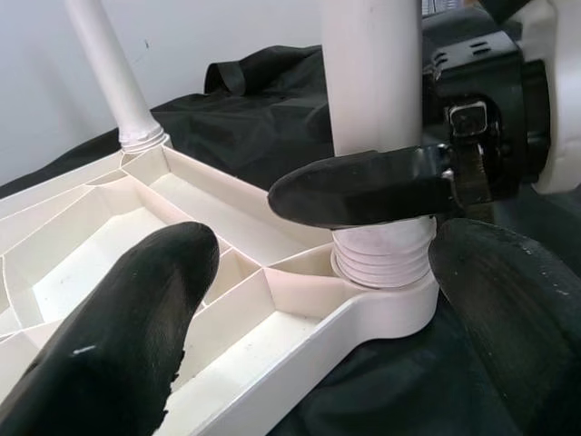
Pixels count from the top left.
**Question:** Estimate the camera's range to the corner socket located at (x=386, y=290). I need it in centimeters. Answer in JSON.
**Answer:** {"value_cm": 16.8}

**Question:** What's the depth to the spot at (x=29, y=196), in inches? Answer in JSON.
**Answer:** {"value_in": 15.0}

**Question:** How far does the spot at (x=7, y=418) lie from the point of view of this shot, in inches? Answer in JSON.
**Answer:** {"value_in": 2.0}

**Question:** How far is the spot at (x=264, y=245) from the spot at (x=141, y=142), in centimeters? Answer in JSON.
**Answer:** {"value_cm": 25.1}

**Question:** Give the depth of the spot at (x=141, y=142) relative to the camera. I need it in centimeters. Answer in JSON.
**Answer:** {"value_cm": 42.4}

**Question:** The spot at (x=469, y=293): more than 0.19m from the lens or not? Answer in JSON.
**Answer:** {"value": false}

